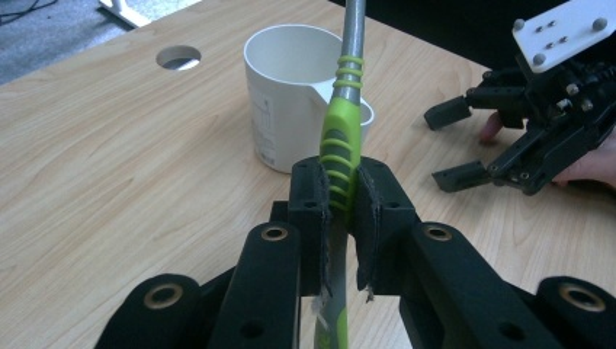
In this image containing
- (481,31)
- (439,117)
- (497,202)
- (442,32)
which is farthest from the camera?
(442,32)

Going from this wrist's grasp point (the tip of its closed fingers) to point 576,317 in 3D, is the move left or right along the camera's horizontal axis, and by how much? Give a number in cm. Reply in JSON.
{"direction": "right", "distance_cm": 3.5}

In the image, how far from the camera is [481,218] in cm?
26.7

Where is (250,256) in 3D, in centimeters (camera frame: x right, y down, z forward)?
(-1.2, 1.7, 6.5)

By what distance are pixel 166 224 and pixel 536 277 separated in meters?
0.28

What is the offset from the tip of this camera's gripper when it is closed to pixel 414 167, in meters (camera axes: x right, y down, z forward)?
(0.090, -0.014, 0.180)

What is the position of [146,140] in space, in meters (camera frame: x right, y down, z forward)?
(-0.147, -0.031, 0.284)

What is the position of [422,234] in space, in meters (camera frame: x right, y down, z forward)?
(0.026, 0.014, 0.072)

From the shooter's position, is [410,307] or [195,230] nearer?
[410,307]

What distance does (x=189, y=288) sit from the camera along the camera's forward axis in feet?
0.20

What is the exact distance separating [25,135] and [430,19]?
4.018 ft

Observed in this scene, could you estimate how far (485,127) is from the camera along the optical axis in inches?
12.40

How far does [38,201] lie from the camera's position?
0.782ft

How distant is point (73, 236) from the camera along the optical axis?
225mm

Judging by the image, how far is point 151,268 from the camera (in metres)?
0.22

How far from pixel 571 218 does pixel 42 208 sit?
43.5cm

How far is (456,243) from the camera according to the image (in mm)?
68

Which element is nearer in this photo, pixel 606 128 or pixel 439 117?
pixel 606 128

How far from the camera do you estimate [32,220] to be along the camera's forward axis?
0.23 m

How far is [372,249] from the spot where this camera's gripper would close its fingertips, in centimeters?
3.7

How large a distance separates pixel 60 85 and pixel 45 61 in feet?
4.23

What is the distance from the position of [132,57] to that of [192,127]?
0.449 ft

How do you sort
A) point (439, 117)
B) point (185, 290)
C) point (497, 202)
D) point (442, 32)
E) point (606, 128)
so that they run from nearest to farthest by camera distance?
point (185, 290), point (606, 128), point (497, 202), point (439, 117), point (442, 32)

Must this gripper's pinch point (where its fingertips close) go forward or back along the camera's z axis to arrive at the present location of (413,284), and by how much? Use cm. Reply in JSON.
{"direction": "back", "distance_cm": 3.9}

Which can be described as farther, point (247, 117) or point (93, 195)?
point (247, 117)

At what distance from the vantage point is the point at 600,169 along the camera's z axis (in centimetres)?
24.3

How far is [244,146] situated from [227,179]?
0.04m
